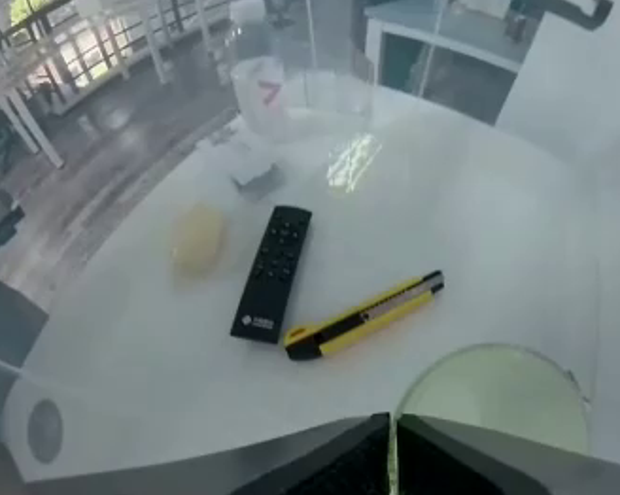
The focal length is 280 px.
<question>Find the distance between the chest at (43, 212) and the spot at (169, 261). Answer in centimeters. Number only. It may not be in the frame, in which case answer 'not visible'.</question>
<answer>not visible</answer>
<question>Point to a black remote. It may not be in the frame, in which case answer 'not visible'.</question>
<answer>(271, 273)</answer>
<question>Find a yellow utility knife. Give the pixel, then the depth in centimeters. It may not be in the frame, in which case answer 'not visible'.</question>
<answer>(361, 314), 24.7cm</answer>
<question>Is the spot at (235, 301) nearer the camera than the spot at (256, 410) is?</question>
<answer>No</answer>
